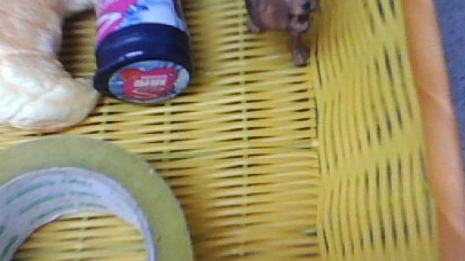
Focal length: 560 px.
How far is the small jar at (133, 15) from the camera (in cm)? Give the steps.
Physical size ~ 4.1 cm
Edges: (98, 18), (181, 12)
Apparent size = sqrt((181 - 98)**2 + (18 - 12)**2) = 83 px
Depth = focal length * physical size / apparent size = 560 * 4.1 / 83 = 27.7 cm
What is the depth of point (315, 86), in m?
0.29
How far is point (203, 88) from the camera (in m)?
0.30
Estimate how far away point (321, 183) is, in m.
0.27
